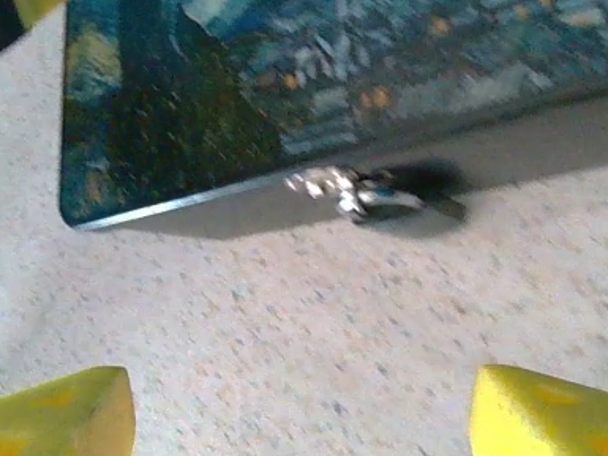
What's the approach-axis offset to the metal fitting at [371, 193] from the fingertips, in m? approx. 0.093 m
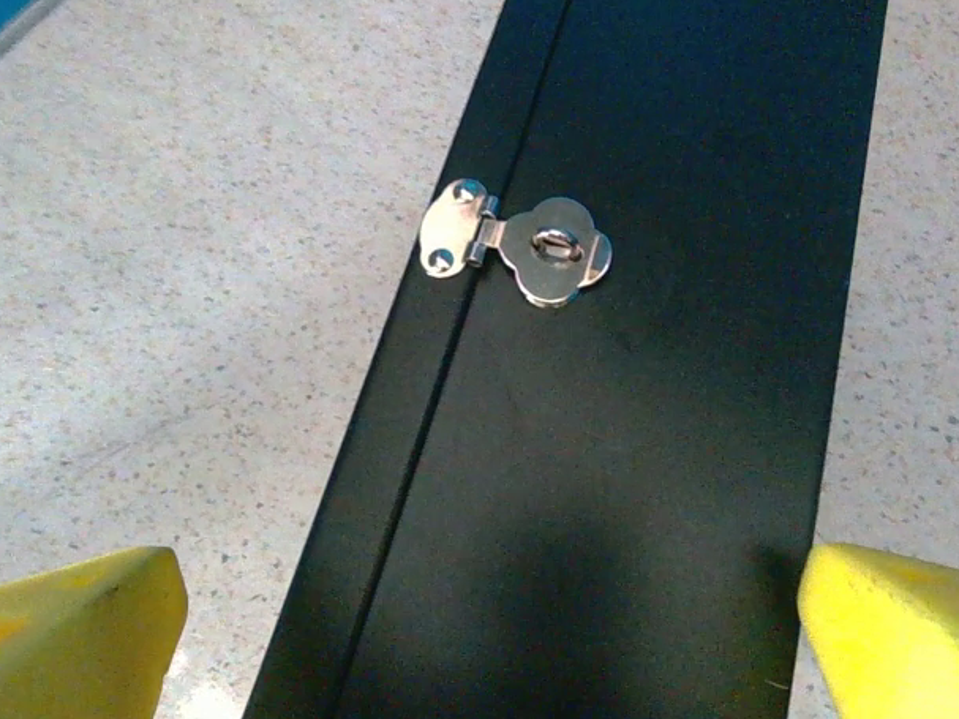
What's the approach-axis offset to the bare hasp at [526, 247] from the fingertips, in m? approx. 0.051 m
